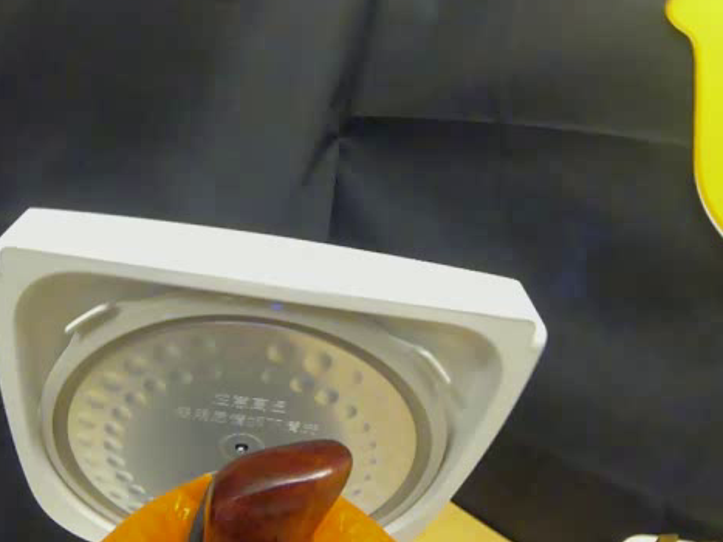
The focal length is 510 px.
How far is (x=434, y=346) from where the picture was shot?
204mm

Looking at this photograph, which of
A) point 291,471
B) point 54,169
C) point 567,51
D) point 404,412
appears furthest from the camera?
point 54,169

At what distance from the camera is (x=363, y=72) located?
0.636 metres

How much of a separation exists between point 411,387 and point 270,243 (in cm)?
9.1

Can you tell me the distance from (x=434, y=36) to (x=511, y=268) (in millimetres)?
313

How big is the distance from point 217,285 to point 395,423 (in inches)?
4.47

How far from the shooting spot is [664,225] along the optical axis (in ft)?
1.431

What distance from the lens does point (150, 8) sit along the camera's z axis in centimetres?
59.3

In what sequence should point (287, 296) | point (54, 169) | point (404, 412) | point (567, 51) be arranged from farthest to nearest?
point (54, 169) → point (567, 51) → point (404, 412) → point (287, 296)

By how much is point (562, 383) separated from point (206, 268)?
46.2cm

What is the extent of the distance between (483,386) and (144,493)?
185 mm

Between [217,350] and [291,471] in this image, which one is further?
[217,350]

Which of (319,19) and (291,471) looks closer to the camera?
(291,471)

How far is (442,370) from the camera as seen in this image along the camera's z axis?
21.0 centimetres

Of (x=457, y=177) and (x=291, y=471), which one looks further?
(x=457, y=177)

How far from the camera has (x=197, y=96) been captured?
0.657 metres

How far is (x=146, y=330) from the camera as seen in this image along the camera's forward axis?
0.181m

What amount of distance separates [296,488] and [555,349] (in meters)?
0.477

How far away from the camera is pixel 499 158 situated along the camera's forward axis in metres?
0.513

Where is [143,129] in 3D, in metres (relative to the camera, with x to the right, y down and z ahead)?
(-0.310, -0.239, 0.649)

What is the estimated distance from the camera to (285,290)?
17.0 cm

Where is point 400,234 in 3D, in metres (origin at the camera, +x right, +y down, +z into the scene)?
(0.047, -0.049, 0.594)

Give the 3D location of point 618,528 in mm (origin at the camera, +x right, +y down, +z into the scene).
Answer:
(349, 354, 488)
